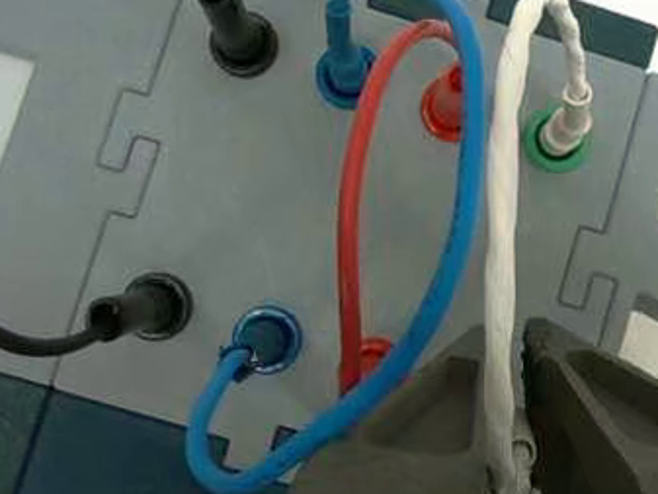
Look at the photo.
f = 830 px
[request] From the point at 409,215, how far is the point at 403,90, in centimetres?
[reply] Roughly 2.7 cm in a straight line.
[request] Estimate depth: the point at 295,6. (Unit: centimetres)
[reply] I'd say 17.7 cm.
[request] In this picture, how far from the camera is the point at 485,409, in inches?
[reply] It's roughly 4.0 in from the lens.
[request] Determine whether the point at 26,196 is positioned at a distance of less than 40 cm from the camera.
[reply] Yes.
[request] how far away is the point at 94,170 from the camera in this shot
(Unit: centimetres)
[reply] I'd estimate 18.0 cm.
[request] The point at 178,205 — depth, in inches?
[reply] I'd estimate 7.0 in.
